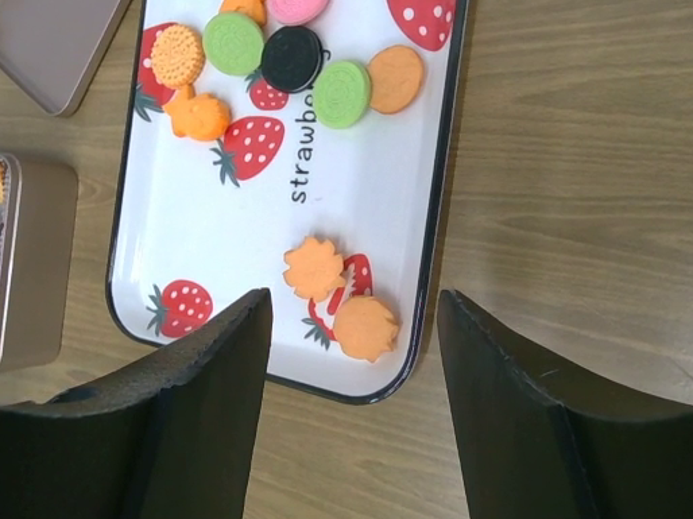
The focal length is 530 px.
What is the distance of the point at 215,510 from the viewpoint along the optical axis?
10.1cm

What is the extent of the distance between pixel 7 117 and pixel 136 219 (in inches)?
8.55

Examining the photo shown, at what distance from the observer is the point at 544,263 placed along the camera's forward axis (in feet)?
0.970

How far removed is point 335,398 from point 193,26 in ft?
0.966

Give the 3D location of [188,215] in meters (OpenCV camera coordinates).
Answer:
(-0.121, -0.034, 0.404)

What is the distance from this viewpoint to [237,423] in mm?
116

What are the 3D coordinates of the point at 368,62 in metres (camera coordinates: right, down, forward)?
(0.014, -0.127, 0.336)

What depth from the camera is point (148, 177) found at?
41.8 cm

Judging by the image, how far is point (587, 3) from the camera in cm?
28.6

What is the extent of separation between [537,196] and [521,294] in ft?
0.187

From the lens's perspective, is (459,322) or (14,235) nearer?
(459,322)

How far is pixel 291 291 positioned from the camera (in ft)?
1.192

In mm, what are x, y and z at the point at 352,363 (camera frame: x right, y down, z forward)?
(4, 65, 336)

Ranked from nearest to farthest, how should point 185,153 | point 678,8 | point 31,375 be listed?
point 678,8 < point 185,153 < point 31,375

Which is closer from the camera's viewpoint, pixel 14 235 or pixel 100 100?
pixel 14 235

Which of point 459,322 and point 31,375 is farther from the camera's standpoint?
point 31,375

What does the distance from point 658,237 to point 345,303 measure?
0.177 m

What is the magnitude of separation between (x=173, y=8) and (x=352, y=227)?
23.3 cm

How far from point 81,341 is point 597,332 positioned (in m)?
0.410

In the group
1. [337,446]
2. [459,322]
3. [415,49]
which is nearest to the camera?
[459,322]

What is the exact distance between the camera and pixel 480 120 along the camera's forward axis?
0.312m

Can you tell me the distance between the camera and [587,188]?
286 mm

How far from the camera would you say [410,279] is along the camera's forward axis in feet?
1.055
